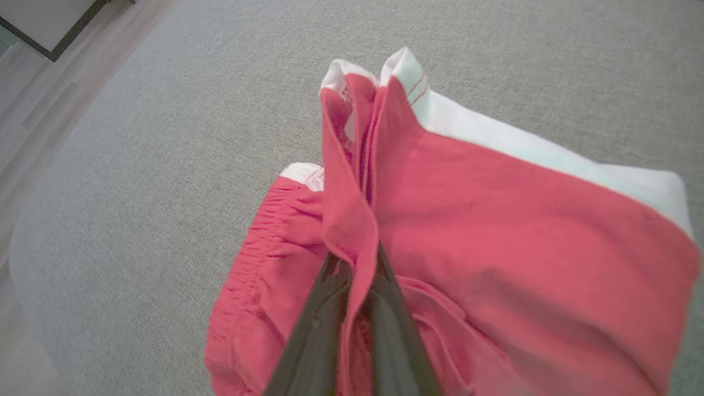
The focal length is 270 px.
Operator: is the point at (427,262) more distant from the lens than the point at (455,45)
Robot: No
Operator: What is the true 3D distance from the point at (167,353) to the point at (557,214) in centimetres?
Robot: Close to 24.1 cm.
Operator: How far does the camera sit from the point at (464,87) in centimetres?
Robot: Roughly 16.7 cm.
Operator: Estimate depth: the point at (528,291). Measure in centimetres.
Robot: Estimated at 11.3 cm.
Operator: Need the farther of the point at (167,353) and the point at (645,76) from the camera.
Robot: the point at (167,353)
